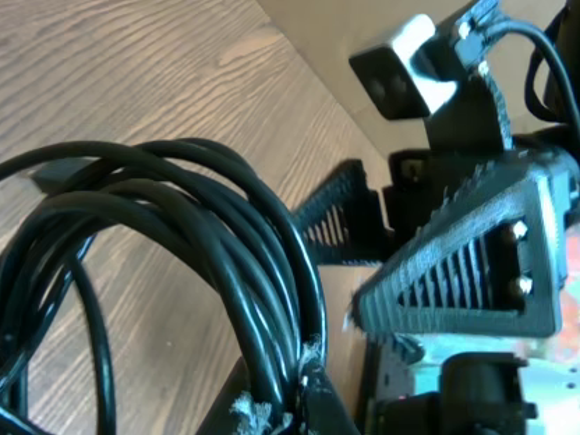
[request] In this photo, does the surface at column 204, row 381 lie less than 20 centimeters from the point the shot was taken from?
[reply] No.
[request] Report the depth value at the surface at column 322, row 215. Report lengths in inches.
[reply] 9.9 inches.
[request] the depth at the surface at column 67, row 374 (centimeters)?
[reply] 29.3 centimeters.
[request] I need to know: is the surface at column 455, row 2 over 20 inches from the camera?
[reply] Yes.
